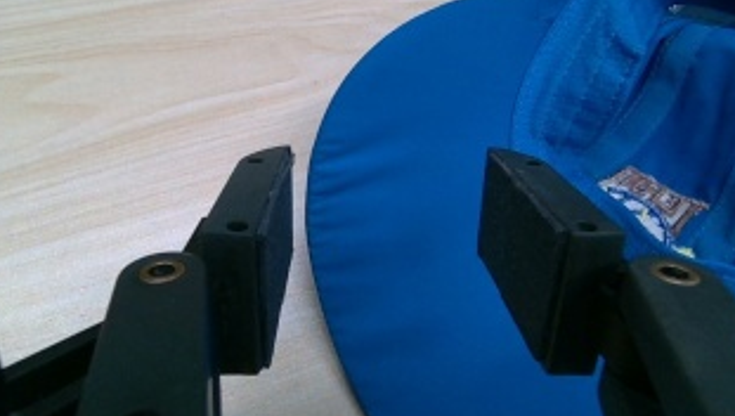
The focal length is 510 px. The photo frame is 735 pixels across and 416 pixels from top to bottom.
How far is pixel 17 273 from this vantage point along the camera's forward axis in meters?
0.142

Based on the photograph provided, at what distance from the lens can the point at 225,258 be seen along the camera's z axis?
0.077 meters

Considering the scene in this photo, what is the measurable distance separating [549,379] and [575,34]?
10.8 cm

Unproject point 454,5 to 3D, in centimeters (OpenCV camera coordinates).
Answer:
(2.6, -6.0, 15.1)

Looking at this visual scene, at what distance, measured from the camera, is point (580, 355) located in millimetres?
84

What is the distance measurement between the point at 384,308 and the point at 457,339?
2.1cm

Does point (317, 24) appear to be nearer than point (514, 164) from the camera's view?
No

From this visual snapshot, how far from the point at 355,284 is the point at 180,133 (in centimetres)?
8.3

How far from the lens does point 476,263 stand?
0.496 feet

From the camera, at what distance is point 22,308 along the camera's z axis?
0.452 ft

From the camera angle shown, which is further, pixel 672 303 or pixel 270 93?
pixel 270 93

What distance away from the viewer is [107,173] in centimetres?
16.2

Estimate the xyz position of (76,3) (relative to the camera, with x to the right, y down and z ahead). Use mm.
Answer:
(-119, -84, 202)

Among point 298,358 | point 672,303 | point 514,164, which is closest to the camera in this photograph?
point 672,303

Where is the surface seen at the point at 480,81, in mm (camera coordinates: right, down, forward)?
(35, -39, 159)

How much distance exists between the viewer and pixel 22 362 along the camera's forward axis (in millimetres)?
65

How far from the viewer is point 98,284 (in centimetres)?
14.3

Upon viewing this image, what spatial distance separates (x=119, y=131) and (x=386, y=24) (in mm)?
114

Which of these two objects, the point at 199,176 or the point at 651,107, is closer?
the point at 199,176

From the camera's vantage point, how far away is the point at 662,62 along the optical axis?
18.8cm

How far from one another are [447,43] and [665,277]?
0.101m

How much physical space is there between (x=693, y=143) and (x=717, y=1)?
0.201 ft

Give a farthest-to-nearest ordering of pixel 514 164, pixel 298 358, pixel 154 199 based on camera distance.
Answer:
pixel 154 199 → pixel 298 358 → pixel 514 164
